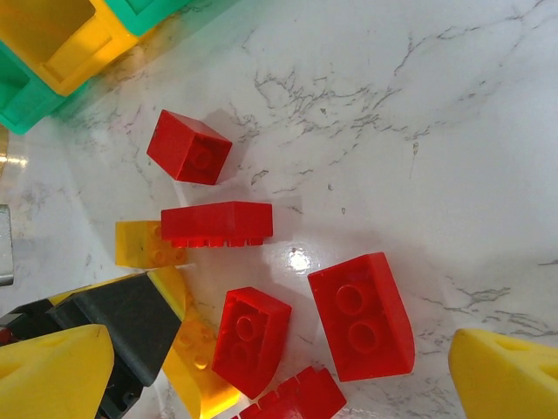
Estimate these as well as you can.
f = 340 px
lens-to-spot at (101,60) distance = 11 inches
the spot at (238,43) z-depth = 9 inches
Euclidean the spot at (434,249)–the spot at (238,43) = 7 inches
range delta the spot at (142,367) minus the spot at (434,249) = 1 inch
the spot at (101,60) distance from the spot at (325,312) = 10 inches
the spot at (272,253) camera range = 8 inches
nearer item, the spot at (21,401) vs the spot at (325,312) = The spot at (21,401)
